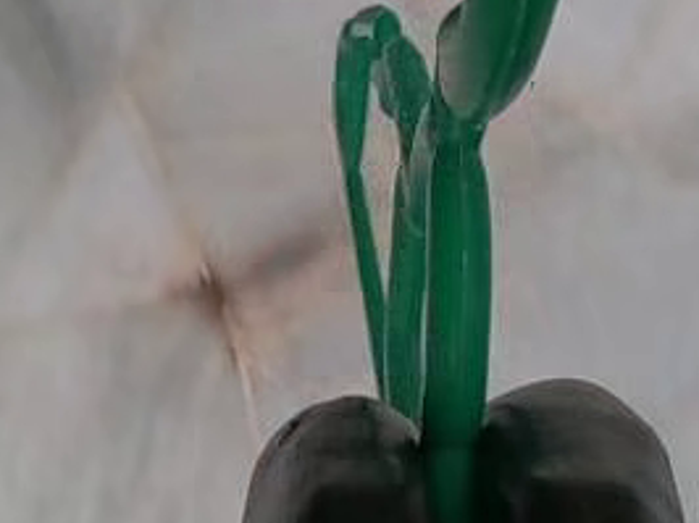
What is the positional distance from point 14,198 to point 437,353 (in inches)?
24.09

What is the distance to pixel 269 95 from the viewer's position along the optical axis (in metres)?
0.658

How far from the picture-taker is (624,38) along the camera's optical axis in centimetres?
64.7

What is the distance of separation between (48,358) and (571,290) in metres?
0.318

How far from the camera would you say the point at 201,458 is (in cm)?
64.1

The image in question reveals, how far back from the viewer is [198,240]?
0.653 meters

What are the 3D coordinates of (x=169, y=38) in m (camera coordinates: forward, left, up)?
(0.667, 0.108, 0.134)

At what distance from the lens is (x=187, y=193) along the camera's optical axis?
0.656 meters

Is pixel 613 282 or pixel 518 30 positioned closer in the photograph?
pixel 518 30

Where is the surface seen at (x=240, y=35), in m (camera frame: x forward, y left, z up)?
(0.663, 0.065, 0.135)

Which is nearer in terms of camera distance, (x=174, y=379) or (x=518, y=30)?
(x=518, y=30)

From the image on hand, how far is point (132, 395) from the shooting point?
2.124ft

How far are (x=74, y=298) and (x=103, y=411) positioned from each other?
0.232ft

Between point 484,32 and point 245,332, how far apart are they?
576 mm

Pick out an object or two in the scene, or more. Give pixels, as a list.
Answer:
- green hanger (448, 143)

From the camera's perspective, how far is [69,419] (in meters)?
0.649

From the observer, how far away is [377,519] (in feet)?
0.224
